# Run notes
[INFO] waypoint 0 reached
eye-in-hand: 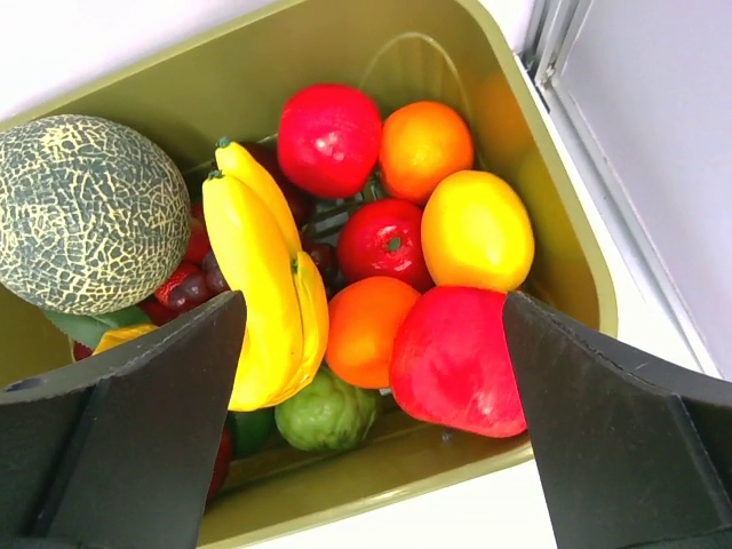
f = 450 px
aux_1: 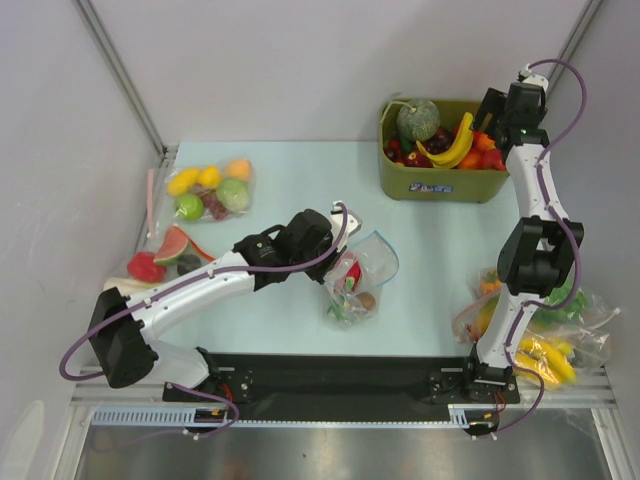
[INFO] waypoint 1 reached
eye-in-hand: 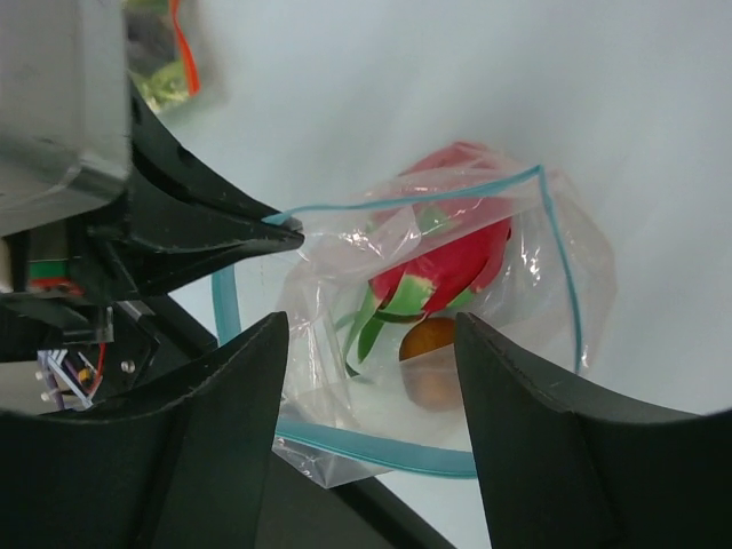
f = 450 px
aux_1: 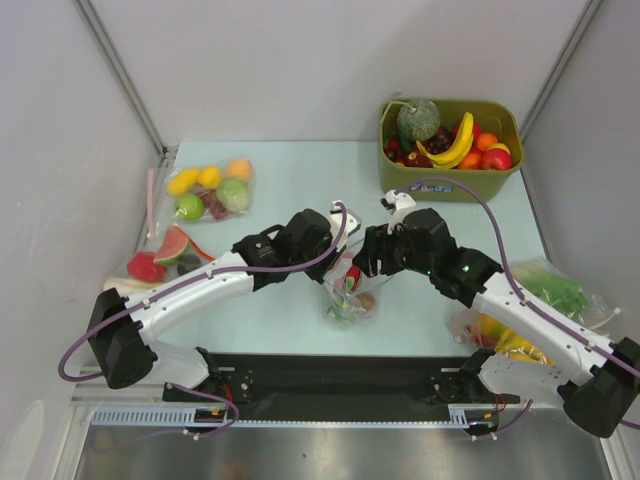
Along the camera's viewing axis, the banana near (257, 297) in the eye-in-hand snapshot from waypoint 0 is 18.8cm out.
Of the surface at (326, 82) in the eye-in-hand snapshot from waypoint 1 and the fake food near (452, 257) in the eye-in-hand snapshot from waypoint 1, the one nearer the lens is the fake food near (452, 257) in the eye-in-hand snapshot from waypoint 1.
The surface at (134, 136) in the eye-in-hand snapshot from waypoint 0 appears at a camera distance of 26.5cm.
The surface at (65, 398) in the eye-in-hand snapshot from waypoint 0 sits 6.1cm from the camera.
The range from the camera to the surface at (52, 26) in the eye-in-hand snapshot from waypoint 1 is 6.6cm.
